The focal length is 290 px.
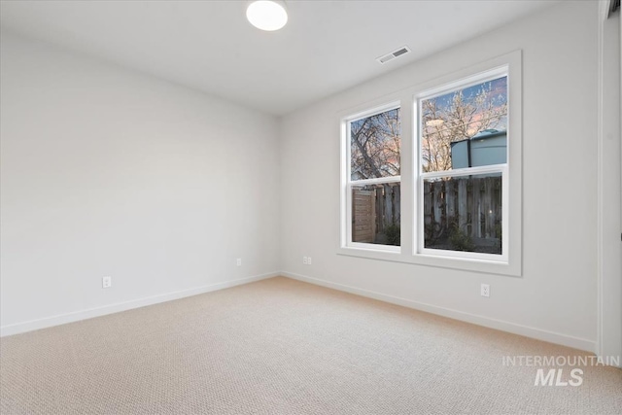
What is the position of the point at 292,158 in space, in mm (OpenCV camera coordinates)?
(-319, -819, 4812)

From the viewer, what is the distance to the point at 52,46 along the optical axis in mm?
2875

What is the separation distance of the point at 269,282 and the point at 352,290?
1.37 meters

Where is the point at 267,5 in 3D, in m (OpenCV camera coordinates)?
(-0.35, -1.61, 2.28)

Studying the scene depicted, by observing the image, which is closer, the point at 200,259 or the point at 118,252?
the point at 118,252

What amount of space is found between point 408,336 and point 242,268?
2738mm

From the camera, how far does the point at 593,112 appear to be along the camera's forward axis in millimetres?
2213

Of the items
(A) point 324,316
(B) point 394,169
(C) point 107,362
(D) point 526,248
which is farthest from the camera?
(B) point 394,169

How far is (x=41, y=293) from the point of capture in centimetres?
278

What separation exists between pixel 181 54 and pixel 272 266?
10.9ft

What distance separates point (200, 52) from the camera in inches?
119

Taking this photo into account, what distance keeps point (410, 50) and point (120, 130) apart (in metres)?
3.35

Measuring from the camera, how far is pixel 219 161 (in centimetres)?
421

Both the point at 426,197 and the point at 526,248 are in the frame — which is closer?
the point at 526,248

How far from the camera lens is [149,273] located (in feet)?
11.5

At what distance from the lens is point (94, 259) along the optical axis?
3.09 metres

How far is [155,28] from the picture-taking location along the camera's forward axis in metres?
2.62

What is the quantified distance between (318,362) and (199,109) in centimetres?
352

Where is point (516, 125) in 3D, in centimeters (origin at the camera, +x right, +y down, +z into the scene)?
(185, -74, 257)

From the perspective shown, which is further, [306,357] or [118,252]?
[118,252]

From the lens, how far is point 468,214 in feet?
9.83

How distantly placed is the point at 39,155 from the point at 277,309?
9.38 feet

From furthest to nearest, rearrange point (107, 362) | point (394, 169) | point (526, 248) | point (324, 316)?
point (394, 169) → point (324, 316) → point (526, 248) → point (107, 362)
